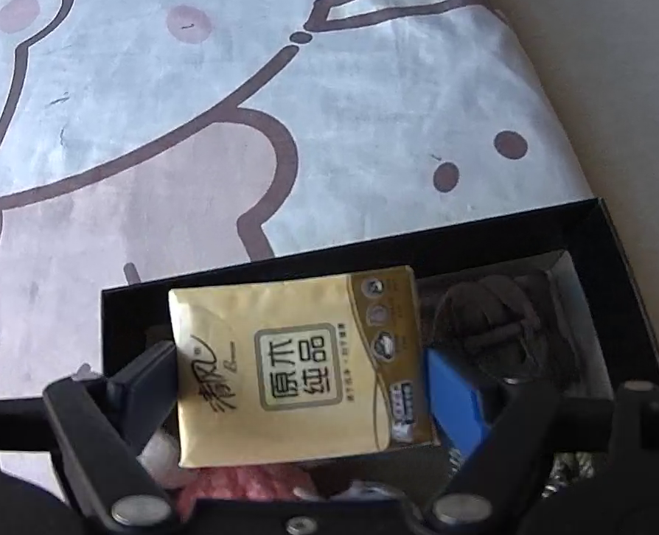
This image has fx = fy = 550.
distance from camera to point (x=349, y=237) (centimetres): 27.6
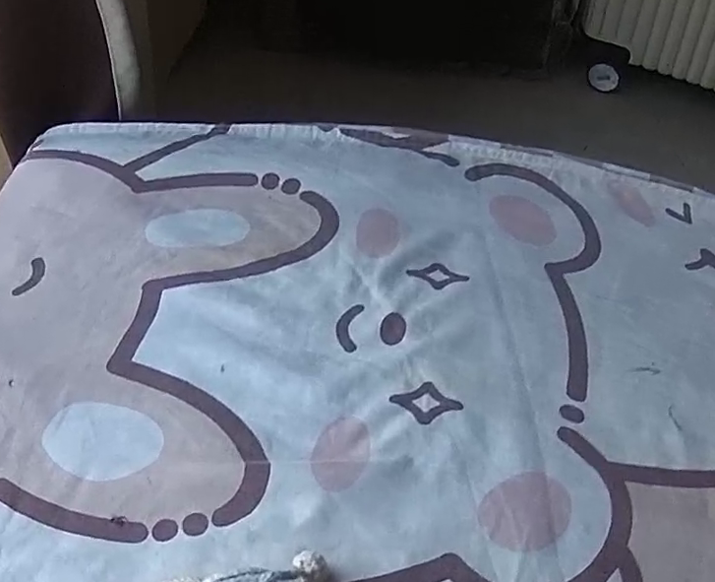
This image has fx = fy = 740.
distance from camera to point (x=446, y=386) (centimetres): 39.4
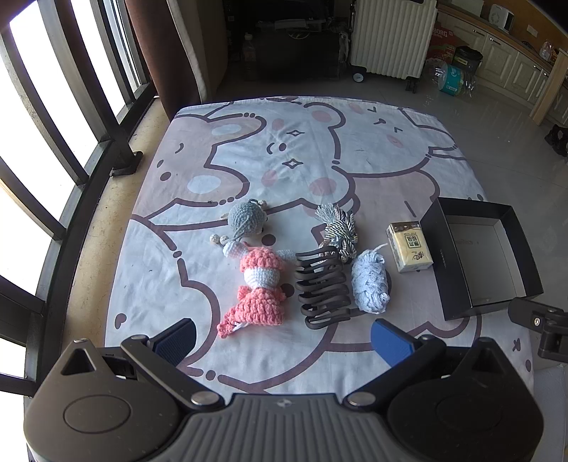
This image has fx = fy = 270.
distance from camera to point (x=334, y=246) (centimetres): 32.3
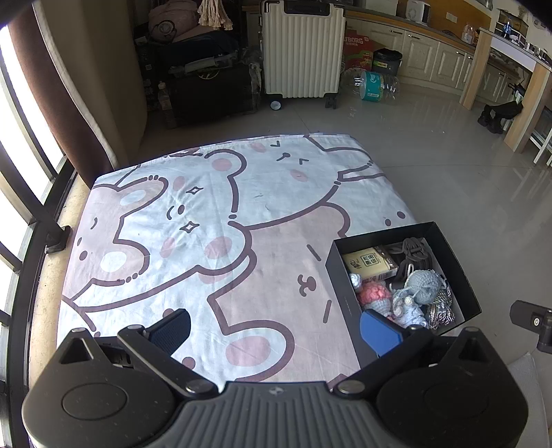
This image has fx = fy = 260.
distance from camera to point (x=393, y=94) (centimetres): 111.6
